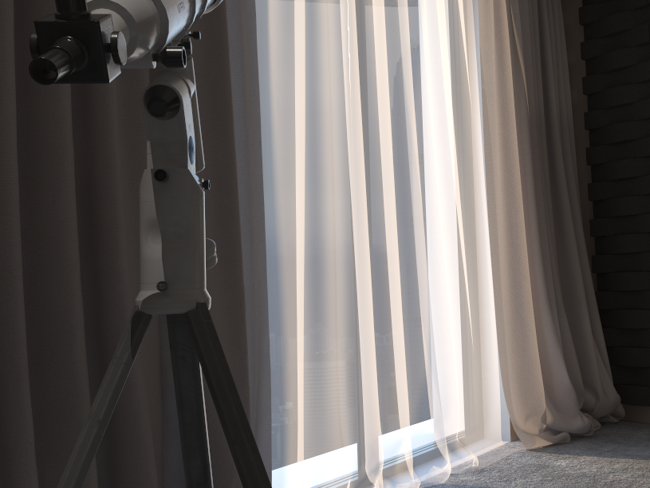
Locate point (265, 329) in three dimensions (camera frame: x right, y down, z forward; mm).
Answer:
(-159, 232, 1935)

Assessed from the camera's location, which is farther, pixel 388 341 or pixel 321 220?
pixel 388 341

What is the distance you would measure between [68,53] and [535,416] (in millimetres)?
3004

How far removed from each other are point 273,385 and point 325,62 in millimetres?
1039

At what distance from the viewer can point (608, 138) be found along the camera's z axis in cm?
368

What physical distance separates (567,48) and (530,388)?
2.03m

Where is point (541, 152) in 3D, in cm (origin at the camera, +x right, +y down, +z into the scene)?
(110, -46, 348)

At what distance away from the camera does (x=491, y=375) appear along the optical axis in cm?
312

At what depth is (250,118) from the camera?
6.42 feet

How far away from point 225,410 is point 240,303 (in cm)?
81

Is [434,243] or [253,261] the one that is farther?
[434,243]

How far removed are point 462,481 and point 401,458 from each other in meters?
0.37

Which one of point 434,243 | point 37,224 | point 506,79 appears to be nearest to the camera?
point 37,224

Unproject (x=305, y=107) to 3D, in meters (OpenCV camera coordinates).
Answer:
(-0.06, -0.44, 2.30)

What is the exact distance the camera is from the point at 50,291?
57.5 inches

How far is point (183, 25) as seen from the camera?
0.92m

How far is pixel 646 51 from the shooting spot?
3.55 metres

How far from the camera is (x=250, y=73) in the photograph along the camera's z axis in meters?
1.98

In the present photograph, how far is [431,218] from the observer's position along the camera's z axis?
2.78 m

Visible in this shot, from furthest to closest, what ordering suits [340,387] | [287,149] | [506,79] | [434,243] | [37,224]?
1. [506,79]
2. [434,243]
3. [340,387]
4. [287,149]
5. [37,224]

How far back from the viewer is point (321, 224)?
2.26 meters

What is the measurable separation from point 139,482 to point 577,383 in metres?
2.50

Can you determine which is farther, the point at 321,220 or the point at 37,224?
the point at 321,220
